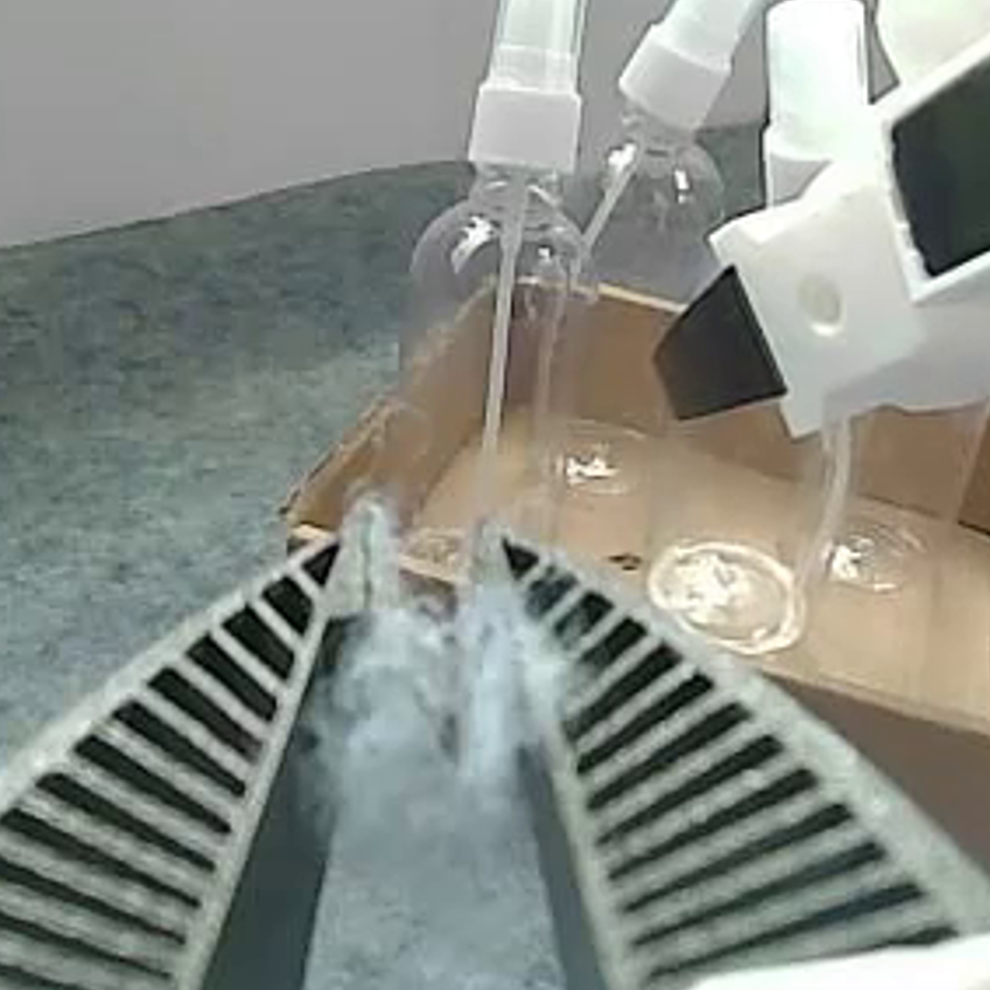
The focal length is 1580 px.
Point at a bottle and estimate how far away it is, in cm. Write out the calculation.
Pixel: (498, 257)
Opposite edges: (415, 258), (588, 280)
Size in the image = √((588 - 415)² + (280 - 258)²) = 174 px
True size ≈ 3.9 cm
Depth = focal length · true size / size in the image = 1580 · 3.9 / 174 = 35.4 cm
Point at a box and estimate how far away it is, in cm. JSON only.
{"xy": [949, 662], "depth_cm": 37.5}
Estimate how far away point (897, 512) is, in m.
0.432
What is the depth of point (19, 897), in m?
0.093
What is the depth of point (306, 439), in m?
0.435
